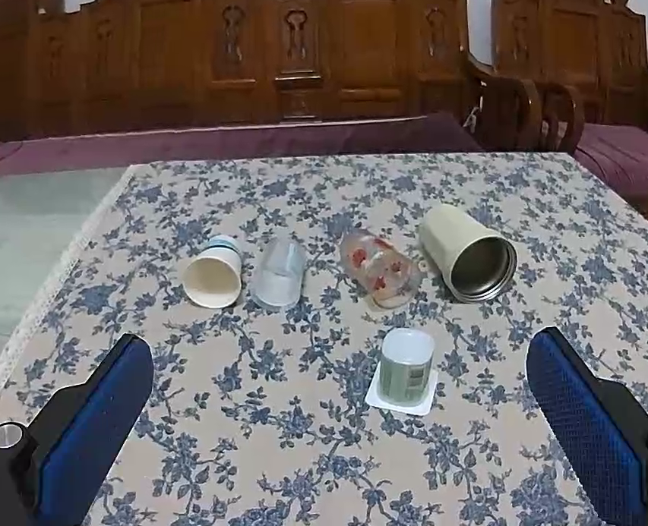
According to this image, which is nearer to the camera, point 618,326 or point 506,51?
point 618,326

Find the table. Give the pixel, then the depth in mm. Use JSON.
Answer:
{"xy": [342, 508], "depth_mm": 340}

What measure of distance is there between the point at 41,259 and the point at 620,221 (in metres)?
0.964

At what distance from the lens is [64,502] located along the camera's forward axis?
69 mm

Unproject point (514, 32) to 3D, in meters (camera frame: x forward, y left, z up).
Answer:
(1.419, -0.684, 0.810)

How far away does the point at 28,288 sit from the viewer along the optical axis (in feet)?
1.909

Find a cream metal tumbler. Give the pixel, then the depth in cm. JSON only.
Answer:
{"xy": [467, 252], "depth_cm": 55.9}

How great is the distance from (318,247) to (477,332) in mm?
260

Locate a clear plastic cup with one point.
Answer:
(277, 275)

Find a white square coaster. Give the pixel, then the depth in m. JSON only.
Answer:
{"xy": [417, 408], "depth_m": 0.423}

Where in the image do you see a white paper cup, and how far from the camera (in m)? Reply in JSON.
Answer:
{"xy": [213, 273], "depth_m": 0.541}

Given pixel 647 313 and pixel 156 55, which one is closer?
pixel 647 313

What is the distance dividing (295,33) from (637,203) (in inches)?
47.04

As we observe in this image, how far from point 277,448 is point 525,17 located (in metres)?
1.629

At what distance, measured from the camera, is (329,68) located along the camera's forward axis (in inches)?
57.76

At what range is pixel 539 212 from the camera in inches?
28.78

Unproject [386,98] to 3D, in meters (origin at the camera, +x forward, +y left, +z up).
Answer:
(1.501, -0.210, 0.555)

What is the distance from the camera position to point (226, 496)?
1.146 feet

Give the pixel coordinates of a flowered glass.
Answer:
(378,269)

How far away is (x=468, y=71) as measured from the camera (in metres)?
1.398

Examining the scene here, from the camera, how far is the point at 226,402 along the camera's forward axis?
43.4cm

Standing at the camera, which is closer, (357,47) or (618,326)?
(618,326)

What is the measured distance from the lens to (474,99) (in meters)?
1.410
